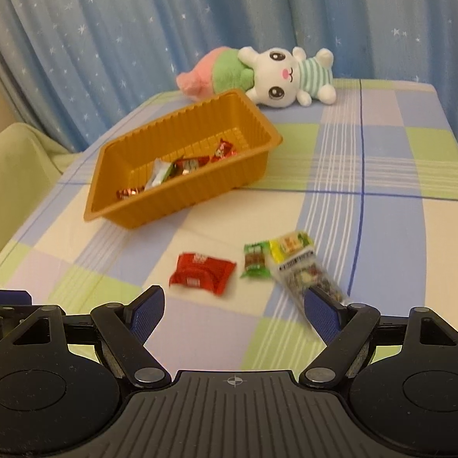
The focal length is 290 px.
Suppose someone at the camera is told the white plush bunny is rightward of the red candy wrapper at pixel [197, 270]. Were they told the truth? yes
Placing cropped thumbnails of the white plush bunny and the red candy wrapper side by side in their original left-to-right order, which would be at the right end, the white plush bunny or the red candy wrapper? the white plush bunny
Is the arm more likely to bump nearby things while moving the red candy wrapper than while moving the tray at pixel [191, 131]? no
